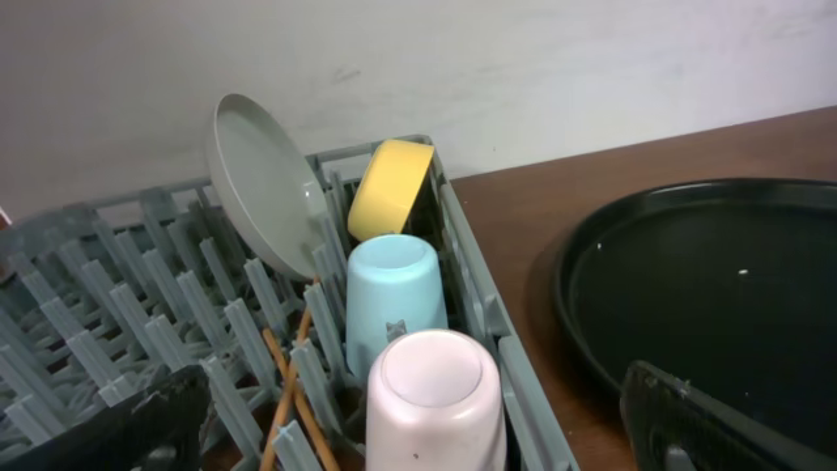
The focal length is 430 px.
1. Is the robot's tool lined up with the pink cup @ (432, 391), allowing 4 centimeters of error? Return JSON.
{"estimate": false}
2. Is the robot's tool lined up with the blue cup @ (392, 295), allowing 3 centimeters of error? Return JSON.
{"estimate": false}
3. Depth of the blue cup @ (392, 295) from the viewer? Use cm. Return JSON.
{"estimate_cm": 24.9}
